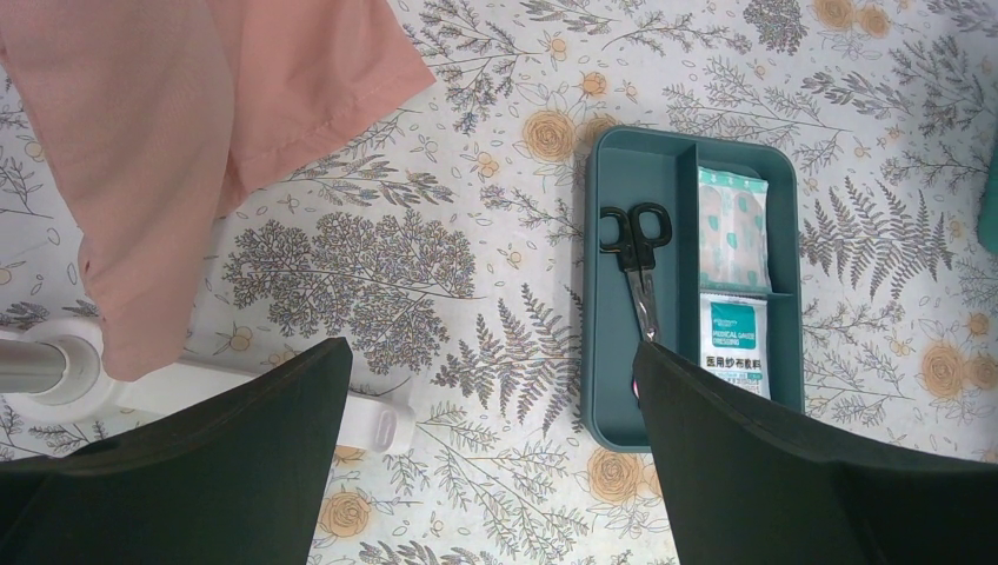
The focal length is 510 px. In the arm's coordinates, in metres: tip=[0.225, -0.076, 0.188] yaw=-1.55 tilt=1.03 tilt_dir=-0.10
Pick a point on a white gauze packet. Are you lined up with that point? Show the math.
White gauze packet: at (732, 314)
Going straight down, the gripper lands at: (444, 358)
Offset right in the image ≈ 0.204 m
Offset up in the image ≈ 0.031 m
Image right, in the arm's axes = (cos(yaw), sin(yaw)) = (cos(-1.55), sin(-1.55)) = (0.021, -1.000)
Image up, in the arm's axes = (-sin(yaw), cos(yaw)) = (1.000, 0.021)
Move = offset right × image right + offset up × image up = 0.204 × (0.021, -1.000) + 0.031 × (1.000, 0.021) = (0.035, -0.203) m
Target = tip + move = (0.225, -0.076) + (0.035, -0.203) = (0.260, -0.279) m
Distance to move = √(0.035² + (-0.203)²) = 0.206 m
Lined up (within 0.02 m)? 0.206 ≥ 0.02, so no
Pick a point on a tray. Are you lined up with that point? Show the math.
Tray: at (646, 161)
Going straight down, the gripper lands at: (444, 358)
Offset right in the image ≈ 0.146 m
Offset up in the image ≈ 0.144 m
Image right, in the arm's axes = (cos(yaw), sin(yaw)) = (cos(-1.55), sin(-1.55)) = (0.021, -1.000)
Image up, in the arm's axes = (-sin(yaw), cos(yaw)) = (1.000, 0.021)
Move = offset right × image right + offset up × image up = 0.146 × (0.021, -1.000) + 0.144 × (1.000, 0.021) = (0.147, -0.143) m
Target = tip + move = (0.225, -0.076) + (0.147, -0.143) = (0.372, -0.219) m
Distance to move = √(0.147² + (-0.143)²) = 0.205 m
Lined up (within 0.02 m)? 0.205 ≥ 0.02, so no
